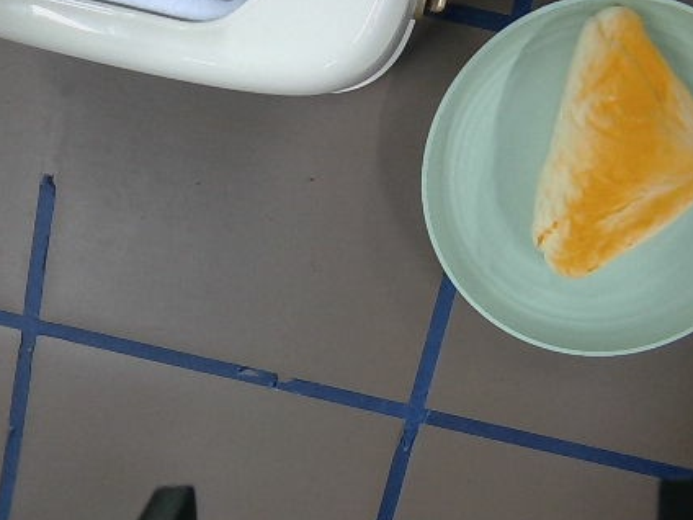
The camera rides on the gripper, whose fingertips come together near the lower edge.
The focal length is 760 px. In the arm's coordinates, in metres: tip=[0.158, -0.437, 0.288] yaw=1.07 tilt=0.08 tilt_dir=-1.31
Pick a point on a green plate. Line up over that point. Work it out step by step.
Green plate: at (494, 241)
Going straight down, the gripper lands at: (416, 249)
Error right in the image ≈ 0.046 m
Error up in the image ≈ 0.006 m
Image right, in the arm's axes = (cos(yaw), sin(yaw)) = (cos(1.07), sin(1.07)) = (0.480, 0.877)
Image up, in the arm's axes = (-sin(yaw), cos(yaw)) = (-0.877, 0.480)
Move = error right · image right + error up · image up = 0.046 · (0.480, 0.877) + 0.006 · (-0.877, 0.480) = (0.017, 0.043) m
New position = tip + move = (0.158, -0.437) + (0.017, 0.043) = (0.175, -0.394) m
Length of the move = √(0.017² + 0.043²) = 0.046 m
Lined up before the move (within 0.02 m)? 0.046 ≥ 0.02, so no
